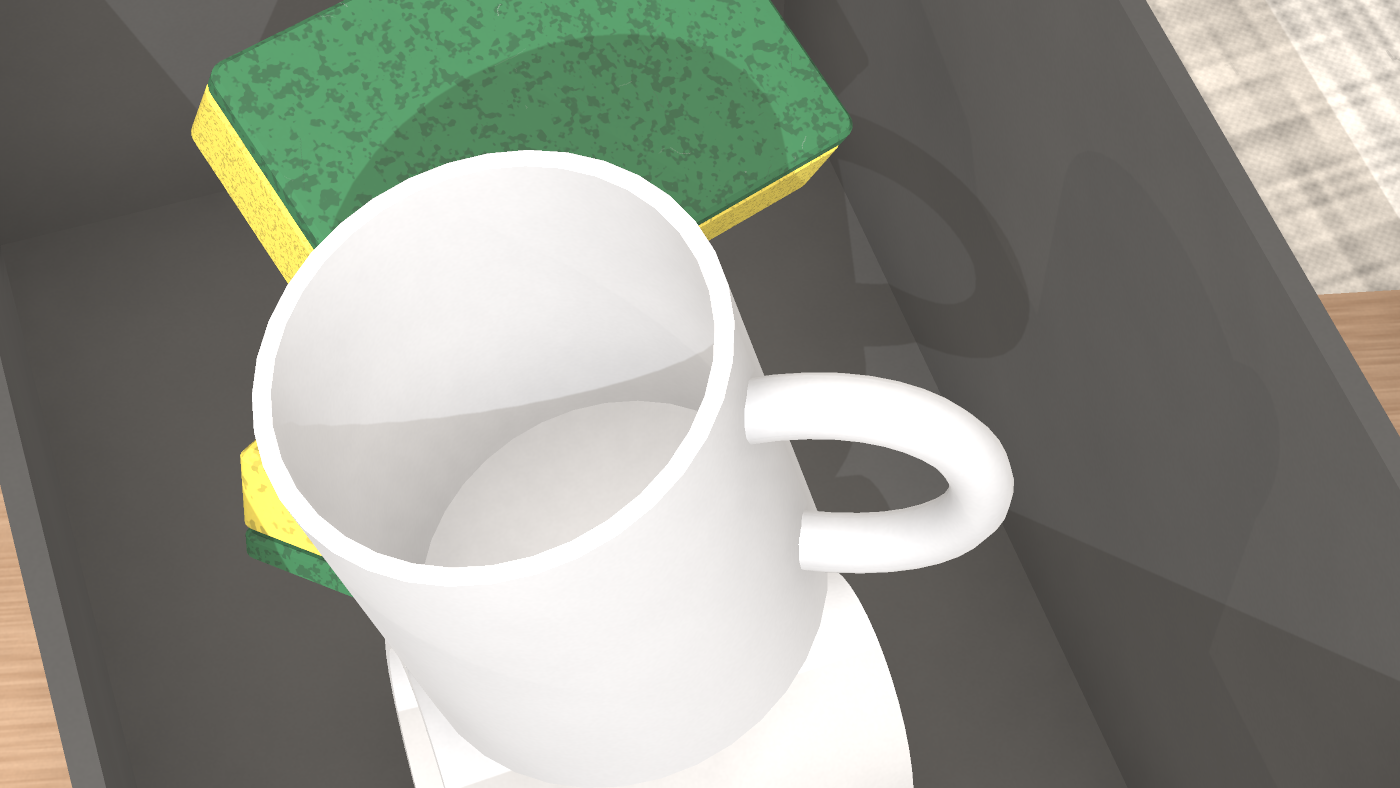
how far away is the mug at (540, 420) from the camera in this shot
Use metres.
0.497 m.

Report the depth value at pixel (639, 566). Use metres.
0.406 m.

Work out which of pixel (393, 785) and pixel (620, 497) is closer to the camera.
Pixel (620, 497).

Please tell me whether pixel (1015, 784) or pixel (519, 384) is farther from the camera.
Pixel (1015, 784).

Say whether pixel (233, 46) is located less than 0.4 m from the camera that shot this.
No.

What's the camera depth reading for pixel (574, 88)? Use metres.
0.525 m.

How far is pixel (639, 566) away from the mug at (540, 420)? Use metres.
0.096 m.

